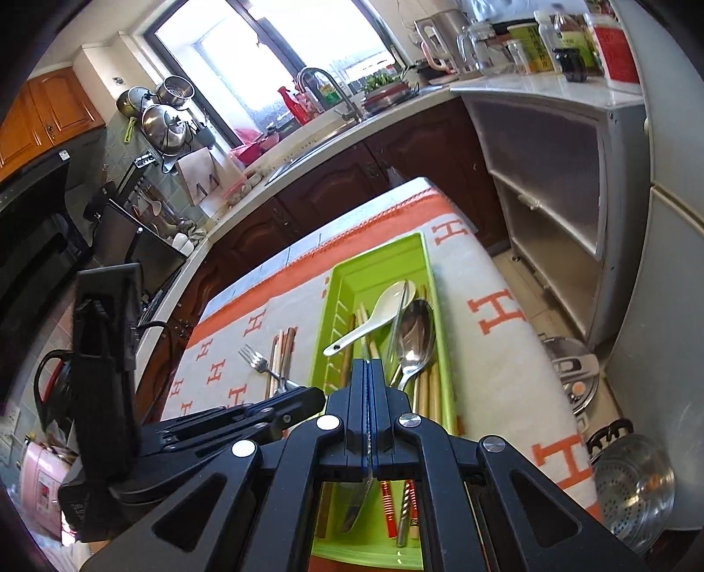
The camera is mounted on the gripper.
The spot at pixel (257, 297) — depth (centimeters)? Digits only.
51.4
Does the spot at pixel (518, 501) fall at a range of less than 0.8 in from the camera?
no
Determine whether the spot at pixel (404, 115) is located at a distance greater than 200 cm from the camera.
no
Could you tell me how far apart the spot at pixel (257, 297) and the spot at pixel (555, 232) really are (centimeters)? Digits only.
76.9
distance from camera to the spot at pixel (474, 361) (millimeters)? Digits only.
208
